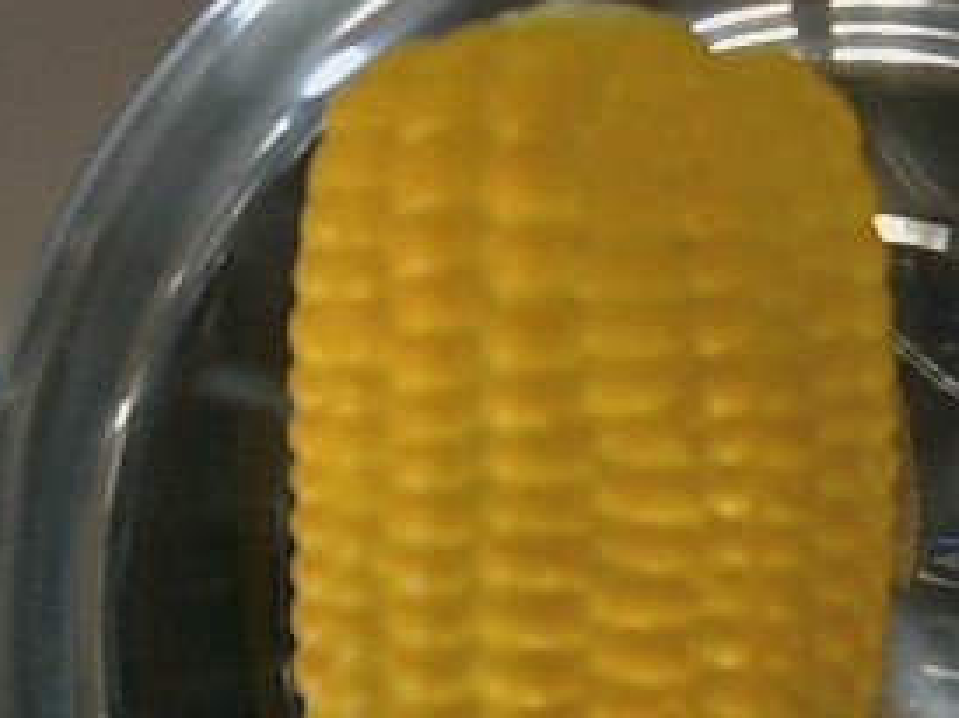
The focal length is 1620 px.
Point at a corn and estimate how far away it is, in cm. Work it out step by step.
Pixel: (593, 436)
Endpoints: (295, 570), (887, 570)
Span in the image = 887 − 295 = 592 px
Physical span ≈ 5.1 cm
Depth = focal length × physical span / span in the image = 1620 × 5.1 / 592 = 14.0 cm
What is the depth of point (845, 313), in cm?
13.6
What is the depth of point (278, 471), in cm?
27.9
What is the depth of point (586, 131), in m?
0.134
